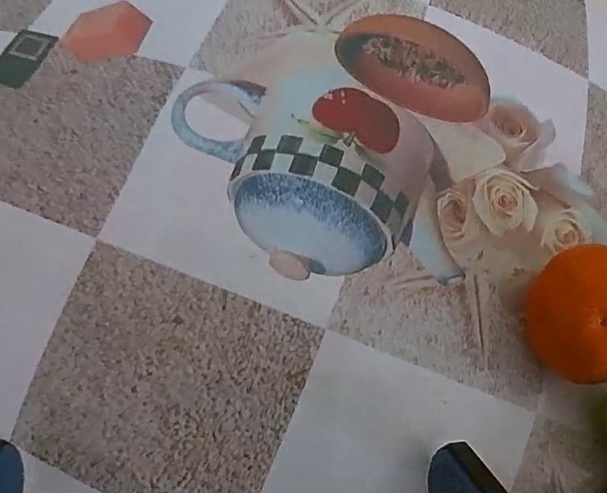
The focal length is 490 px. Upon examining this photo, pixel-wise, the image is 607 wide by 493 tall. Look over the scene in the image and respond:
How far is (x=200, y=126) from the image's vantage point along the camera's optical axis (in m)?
0.139

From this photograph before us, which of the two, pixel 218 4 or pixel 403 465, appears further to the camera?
pixel 218 4

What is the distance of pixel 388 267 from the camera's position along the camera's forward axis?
0.132m

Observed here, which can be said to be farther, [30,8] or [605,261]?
[30,8]

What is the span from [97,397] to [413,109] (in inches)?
4.90

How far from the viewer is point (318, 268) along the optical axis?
5.09 inches

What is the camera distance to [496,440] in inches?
4.71

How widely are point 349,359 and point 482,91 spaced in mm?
99

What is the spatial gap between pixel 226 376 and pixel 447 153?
0.301ft

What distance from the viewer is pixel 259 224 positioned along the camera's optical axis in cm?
13.2

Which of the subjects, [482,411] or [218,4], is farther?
[218,4]

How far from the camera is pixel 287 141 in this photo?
14.0 cm

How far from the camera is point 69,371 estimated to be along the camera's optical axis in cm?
11.4

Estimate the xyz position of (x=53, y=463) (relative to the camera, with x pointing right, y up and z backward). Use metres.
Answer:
(-0.064, -0.056, -0.106)

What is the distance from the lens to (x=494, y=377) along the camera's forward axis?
4.92 inches

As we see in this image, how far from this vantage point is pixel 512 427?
12.1cm

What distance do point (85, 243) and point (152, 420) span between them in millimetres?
52

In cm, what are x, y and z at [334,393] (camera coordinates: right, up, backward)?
(0.8, -3.7, -11.9)

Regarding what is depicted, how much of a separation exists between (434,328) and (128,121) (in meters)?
0.106

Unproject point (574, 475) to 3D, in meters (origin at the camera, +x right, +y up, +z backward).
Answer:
(0.084, -0.063, -0.118)

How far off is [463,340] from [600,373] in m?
0.040
